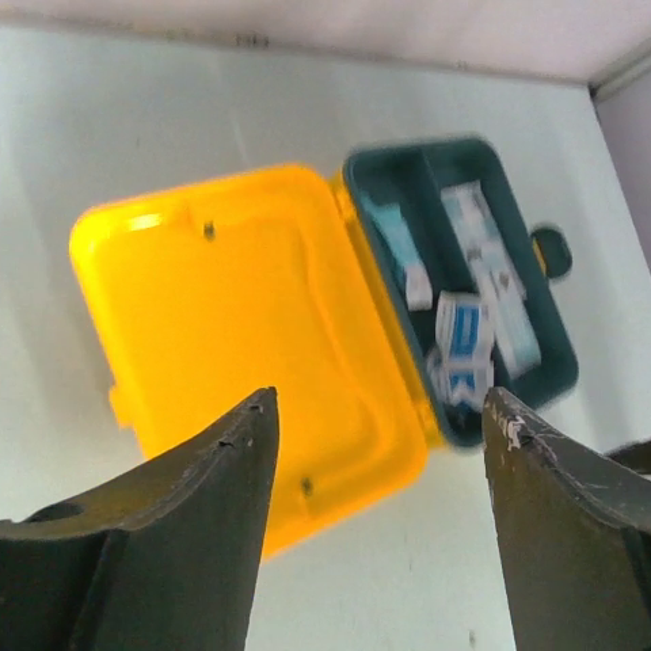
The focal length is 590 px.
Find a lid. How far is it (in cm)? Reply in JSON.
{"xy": [231, 304], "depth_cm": 36.4}
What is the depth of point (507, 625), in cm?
52.8
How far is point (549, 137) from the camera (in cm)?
74.6
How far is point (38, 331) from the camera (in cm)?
37.0
